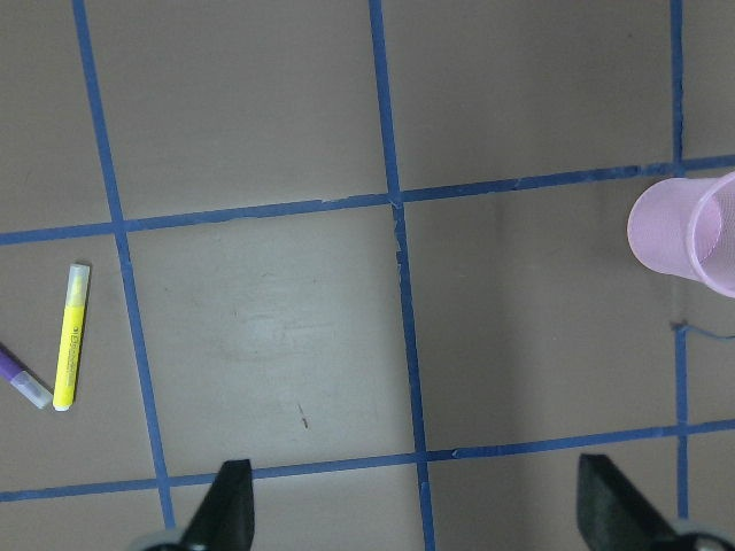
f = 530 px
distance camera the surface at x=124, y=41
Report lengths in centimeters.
43.6 cm.
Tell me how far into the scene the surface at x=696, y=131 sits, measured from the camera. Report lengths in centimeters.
44.7 cm.
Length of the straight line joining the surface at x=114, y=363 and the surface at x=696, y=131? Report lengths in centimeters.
54.3 cm.
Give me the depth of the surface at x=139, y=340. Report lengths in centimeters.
47.4 cm.
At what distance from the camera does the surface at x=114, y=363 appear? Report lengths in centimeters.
47.7 cm.
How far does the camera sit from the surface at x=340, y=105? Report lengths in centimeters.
44.3 cm.
